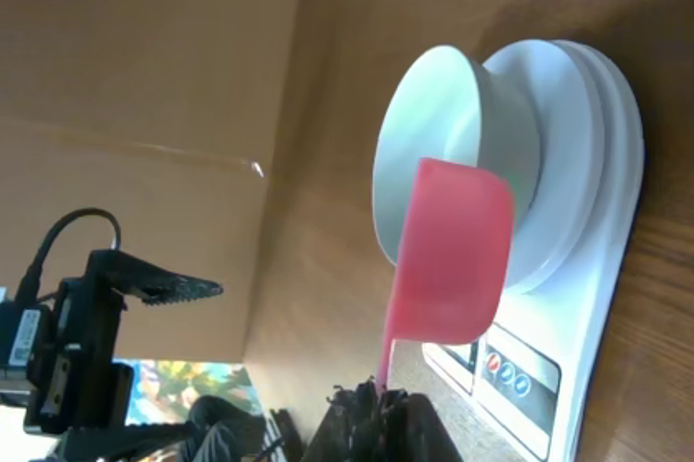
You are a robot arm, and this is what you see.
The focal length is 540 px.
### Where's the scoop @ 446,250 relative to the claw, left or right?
right

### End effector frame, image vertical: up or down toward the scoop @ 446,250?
up

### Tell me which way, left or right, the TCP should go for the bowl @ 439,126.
right

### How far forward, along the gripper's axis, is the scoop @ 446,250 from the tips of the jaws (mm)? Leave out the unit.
29

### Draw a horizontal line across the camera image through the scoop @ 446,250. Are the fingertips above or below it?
below

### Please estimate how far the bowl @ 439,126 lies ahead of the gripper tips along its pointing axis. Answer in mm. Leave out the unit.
262

